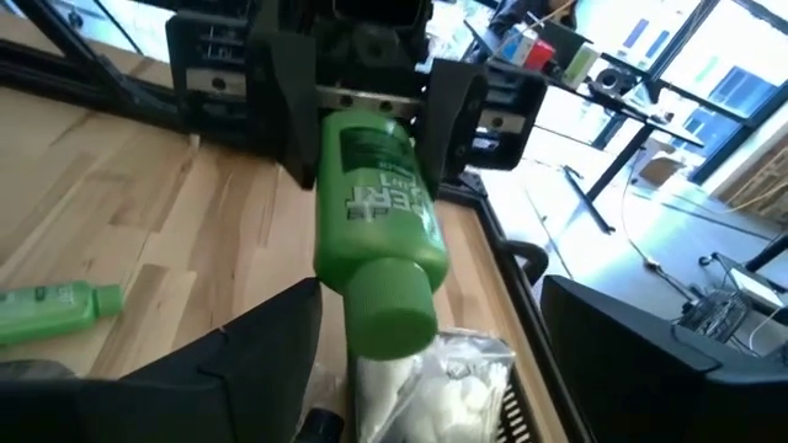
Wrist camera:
In which direction, rightward or leftward from the camera, would a sideways sweep of the white crinkly packet at pixel (438,382) bring it into contact with the green tube?
leftward
The white crinkly packet at pixel (438,382) is not as close as the green tube to which side edge of the photo, right or left?
left
